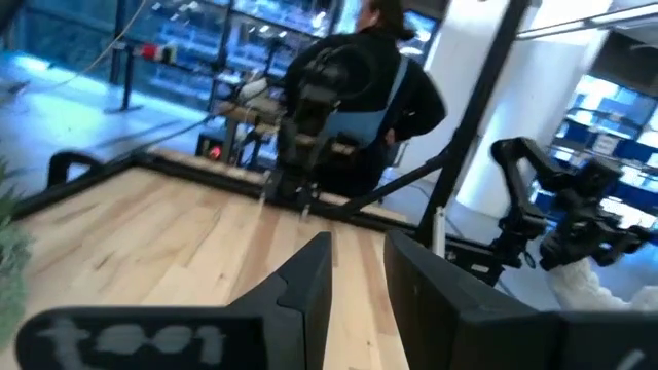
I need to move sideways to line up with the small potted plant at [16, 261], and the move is 34.8 centimetres left.
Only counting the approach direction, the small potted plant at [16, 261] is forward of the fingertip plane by 20.8 centimetres.
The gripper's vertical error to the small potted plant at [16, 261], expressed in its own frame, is 13.9 centimetres down.
